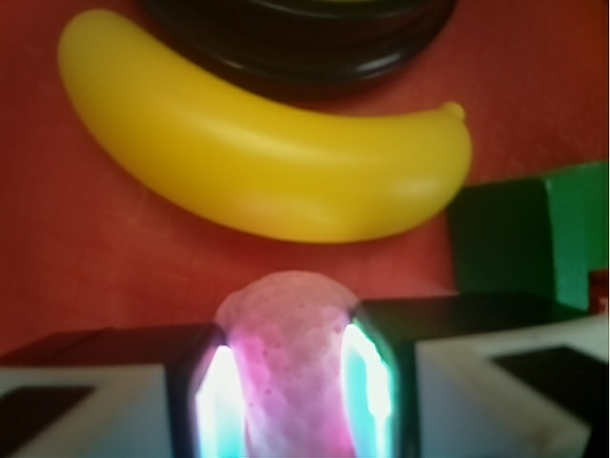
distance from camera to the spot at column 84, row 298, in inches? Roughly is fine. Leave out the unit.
3
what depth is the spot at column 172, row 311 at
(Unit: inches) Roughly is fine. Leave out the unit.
3
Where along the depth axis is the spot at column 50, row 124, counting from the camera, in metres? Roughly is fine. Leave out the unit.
0.07
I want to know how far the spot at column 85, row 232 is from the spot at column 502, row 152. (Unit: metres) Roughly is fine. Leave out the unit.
0.11
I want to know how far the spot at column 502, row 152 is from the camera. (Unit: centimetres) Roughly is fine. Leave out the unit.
9
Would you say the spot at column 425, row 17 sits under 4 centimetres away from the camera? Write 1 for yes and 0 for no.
0
